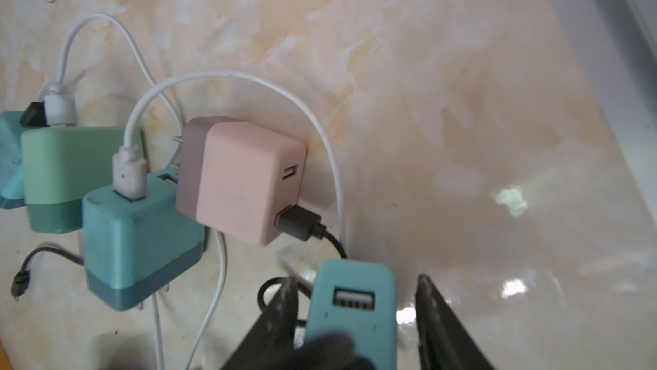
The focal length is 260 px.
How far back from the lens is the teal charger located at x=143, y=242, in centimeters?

about 10.7 centimeters

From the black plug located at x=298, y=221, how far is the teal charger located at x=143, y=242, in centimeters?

about 6.4 centimeters

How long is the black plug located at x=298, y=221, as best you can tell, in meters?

about 0.020 meters

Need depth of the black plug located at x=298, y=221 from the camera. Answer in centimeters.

about 10.6 centimeters

